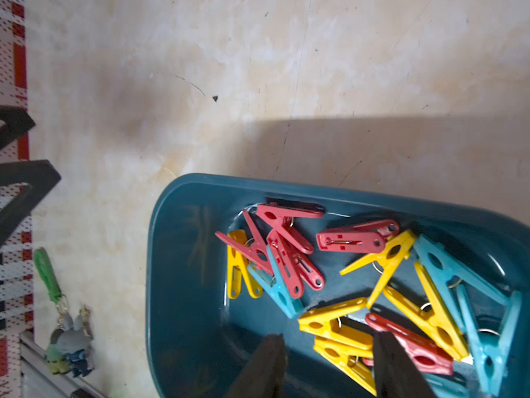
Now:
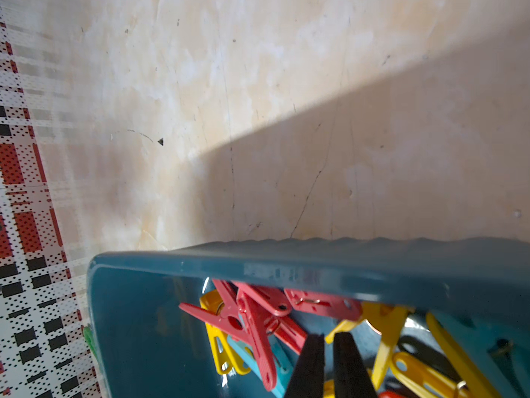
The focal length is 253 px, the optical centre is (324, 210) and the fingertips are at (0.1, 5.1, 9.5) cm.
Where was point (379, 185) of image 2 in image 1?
[400, 180]
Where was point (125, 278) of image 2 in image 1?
[199, 197]
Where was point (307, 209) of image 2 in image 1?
[343, 184]
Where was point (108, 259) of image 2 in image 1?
[199, 178]
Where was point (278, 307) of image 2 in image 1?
[302, 248]
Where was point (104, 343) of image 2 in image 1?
[156, 246]
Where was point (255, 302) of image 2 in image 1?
[285, 240]
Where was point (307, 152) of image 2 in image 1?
[354, 146]
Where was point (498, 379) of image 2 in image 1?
[447, 299]
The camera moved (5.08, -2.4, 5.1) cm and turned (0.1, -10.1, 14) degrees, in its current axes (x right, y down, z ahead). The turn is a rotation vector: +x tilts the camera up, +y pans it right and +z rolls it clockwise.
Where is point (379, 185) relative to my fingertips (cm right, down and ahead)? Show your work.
Same point in image 1: (400, 180)
Lens distortion: small
Without the rotation = (400, 180) rotated by (-0.1, 10.1, -14) degrees = (441, 154)
Shift in x = 441 - 379 = 62 px
Pixels from centre = 441 - 324 = 117 px
Depth = (focal length * move right - pixels from centre * move ahead) / shift = (253 * 5.08 - 117 * 5.1) / 62 = (1285.24 - 596.7) / 62 = 688.54 / 62 = 11.1 cm
Right of the camera = (x - centre x) * depth / focal length = (379 - 324) * 11.1 / 253 = 2.4 cm
Down from the camera = (y - centre y) * depth / focal length = (185 - 210) * 11.1 / 253 = -1.1 cm
Offset = (right, down, depth) - fingertips = (2.4, -1.1, 11.1) - (0.1, 5.1, 9.5) = (2.3, -6.2, 1.6) cm
Would the fingertips close on that exact spot? no
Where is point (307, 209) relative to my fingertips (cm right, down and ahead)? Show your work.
Same point in image 1: (343, 184)
Lens distortion: small
Without the rotation = (343, 184) rotated by (-0.1, 10.1, -14) degrees = (381, 174)
Shift in x = 381 - 307 = 74 px
Pixels from centre = 381 - 324 = 57 px
Depth = (focal length * move right - pixels from centre * move ahead) / shift = (253 * 5.08 - 57 * 5.1) / 74 = (1285.24 - 290.7) / 74 = 994.54 / 74 = 13.4 cm
Right of the camera = (x - centre x) * depth / focal length = (307 - 324) * 13.4 / 253 = -0.9 cm
Down from the camera = (y - centre y) * depth / focal length = (209 - 210) * 13.4 / 253 = -0.1 cm
Offset = (right, down, depth) - fingertips = (-0.9, -0.1, 13.4) - (0.1, 5.1, 9.5) = (-1.0, -5.2, 3.9) cm
Would the fingertips close on that exact spot? no
